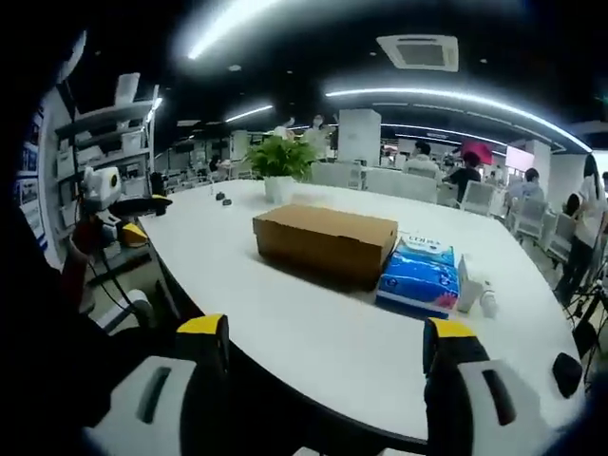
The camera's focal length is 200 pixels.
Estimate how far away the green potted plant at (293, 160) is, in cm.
96.2
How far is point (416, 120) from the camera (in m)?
4.310
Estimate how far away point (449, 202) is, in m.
2.764
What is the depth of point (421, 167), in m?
2.470
